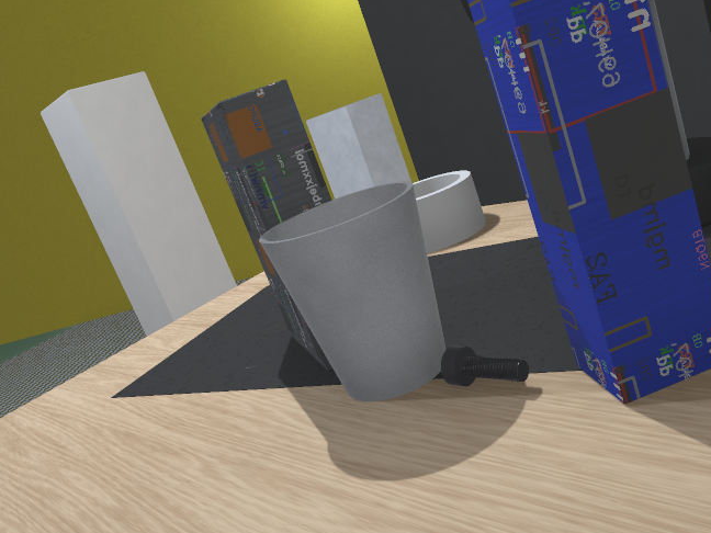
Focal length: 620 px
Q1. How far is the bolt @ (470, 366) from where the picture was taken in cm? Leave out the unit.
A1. 29

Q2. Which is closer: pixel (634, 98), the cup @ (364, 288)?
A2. pixel (634, 98)

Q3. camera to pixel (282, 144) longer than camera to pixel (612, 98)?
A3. Yep.

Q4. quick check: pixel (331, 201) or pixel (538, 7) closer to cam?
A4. pixel (538, 7)

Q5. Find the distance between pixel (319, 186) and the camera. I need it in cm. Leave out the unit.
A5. 36

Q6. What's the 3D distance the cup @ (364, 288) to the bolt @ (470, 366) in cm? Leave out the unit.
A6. 6

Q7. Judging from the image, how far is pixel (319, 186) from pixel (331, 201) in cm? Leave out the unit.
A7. 1

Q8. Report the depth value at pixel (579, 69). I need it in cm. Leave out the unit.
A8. 21

